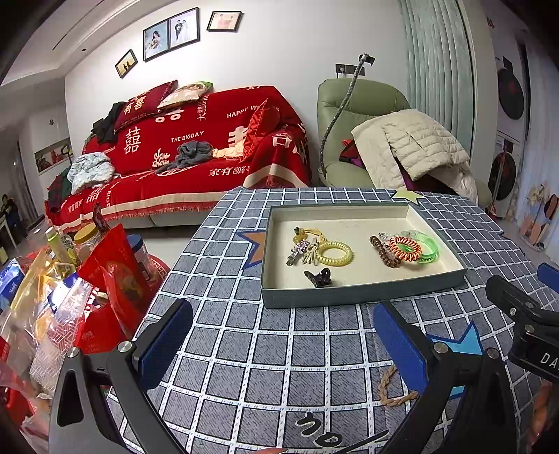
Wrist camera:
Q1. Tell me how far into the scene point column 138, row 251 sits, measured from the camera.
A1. 48.9 centimeters

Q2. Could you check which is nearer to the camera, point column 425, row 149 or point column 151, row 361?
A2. Point column 151, row 361

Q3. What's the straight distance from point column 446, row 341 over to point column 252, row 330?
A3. 22.9 centimeters

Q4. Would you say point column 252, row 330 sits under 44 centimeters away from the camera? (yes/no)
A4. Yes

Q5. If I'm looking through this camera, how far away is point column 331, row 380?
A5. 16.8 centimeters

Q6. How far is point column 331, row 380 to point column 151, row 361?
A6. 16.8 centimeters

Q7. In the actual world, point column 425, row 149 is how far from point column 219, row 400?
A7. 87.2 centimeters

